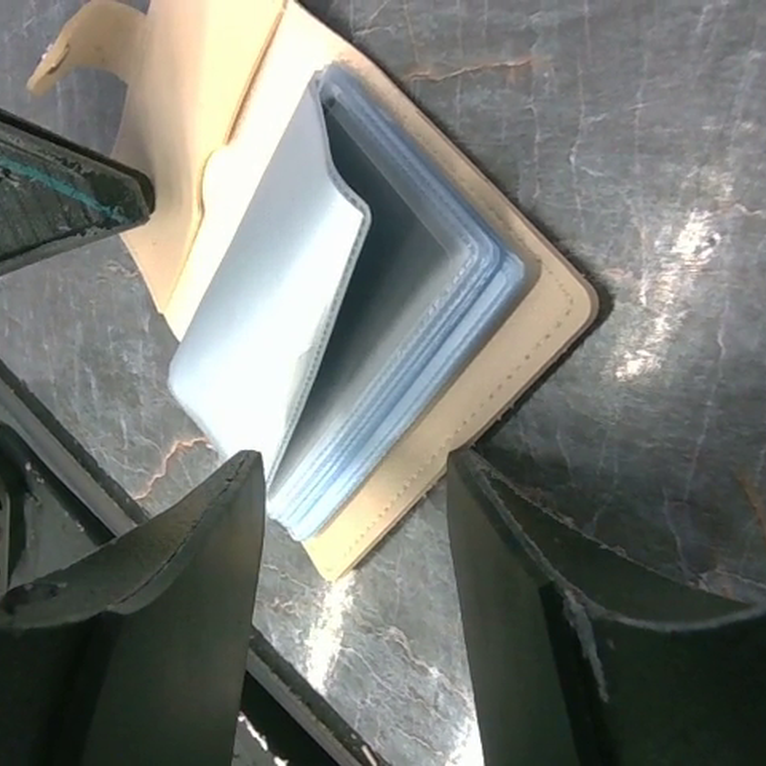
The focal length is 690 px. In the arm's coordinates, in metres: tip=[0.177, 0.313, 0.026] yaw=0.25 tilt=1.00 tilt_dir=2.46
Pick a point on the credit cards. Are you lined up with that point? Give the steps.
Credit cards: pixel (391, 343)
Going straight down, the gripper lands at: (393, 454)
Gap right in the image ≈ 0.004 m
Gap up in the image ≈ 0.026 m
Image right, in the arm's axes = (cos(yaw), sin(yaw)) = (cos(0.25), sin(0.25)) = (0.969, 0.247)
Image up, in the arm's axes = (-sin(yaw), cos(yaw)) = (-0.247, 0.969)
Move = gap right · image right + gap up · image up = 0.004 · (0.969, 0.247) + 0.026 · (-0.247, 0.969) = (-0.003, 0.026) m
New position = tip + move = (0.177, 0.313) + (-0.003, 0.026) = (0.174, 0.339) m
Length of the move = √((-0.003)² + 0.026²) = 0.026 m
Lined up (within 0.02 m)? 0.026 ≥ 0.02, so no
